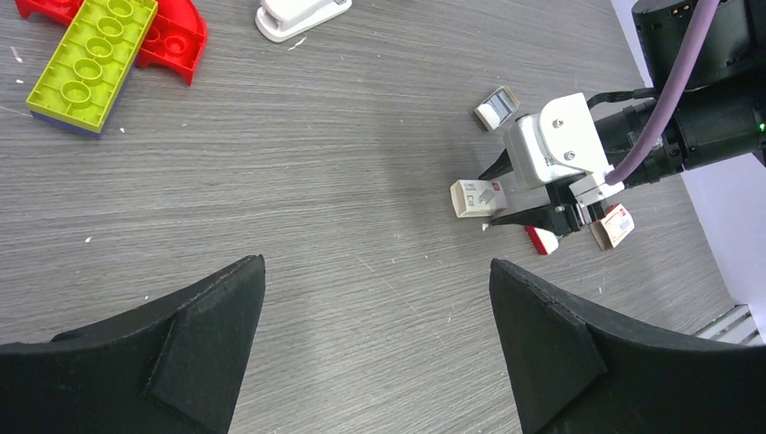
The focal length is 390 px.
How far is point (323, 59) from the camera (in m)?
0.34
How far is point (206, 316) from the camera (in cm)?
9.9
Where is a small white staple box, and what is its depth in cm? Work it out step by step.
Position in the image: (480, 201)
Edges: (478, 181), (478, 216)
Size in pixels = 216 - 181 = 35 px
Physical size ≈ 3.4 cm
Distance = focal length * physical size / size in pixels = 390 * 3.4 / 35 = 37.9 cm
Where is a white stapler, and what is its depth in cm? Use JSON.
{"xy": [277, 22], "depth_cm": 31.0}
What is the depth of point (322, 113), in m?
0.32
